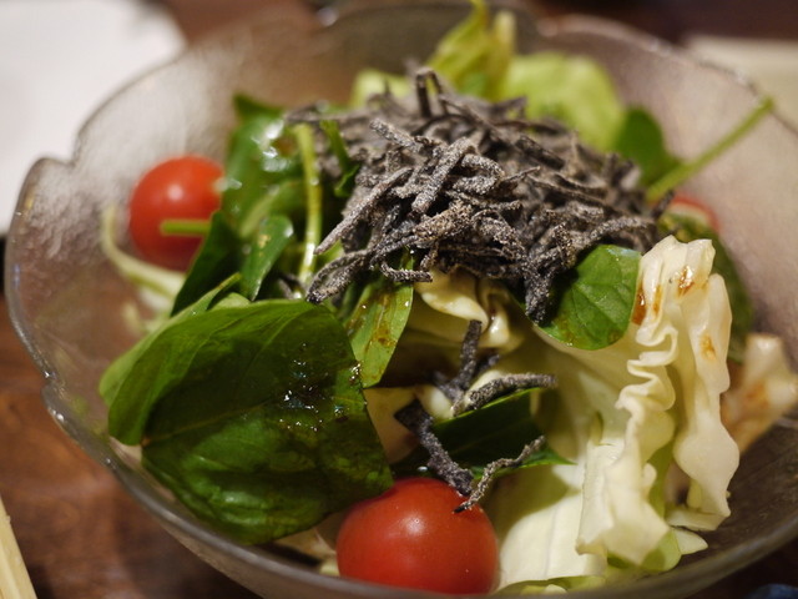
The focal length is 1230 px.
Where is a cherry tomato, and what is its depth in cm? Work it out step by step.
Position in the image: (419, 540)
Edges: (339, 530), (498, 550)
Size in the image = √((498 - 339)² + (550 - 530)²) = 160 px
Real size ≈ 2.6 cm
Depth = focal length · real size / size in the image = 1230 · 2.6 / 160 = 20.0 cm
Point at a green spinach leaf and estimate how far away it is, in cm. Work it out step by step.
Position in the image: (253, 417)
Edges: (129, 365), (390, 477)
Size in the image = √((390 - 129)² + (477 - 365)²) = 284 px
Real size ≈ 4.7 cm
Depth = focal length · real size / size in the image = 1230 · 4.7 / 284 = 20.4 cm
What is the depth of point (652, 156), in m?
0.279
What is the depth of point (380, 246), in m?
0.212
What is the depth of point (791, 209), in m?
0.254
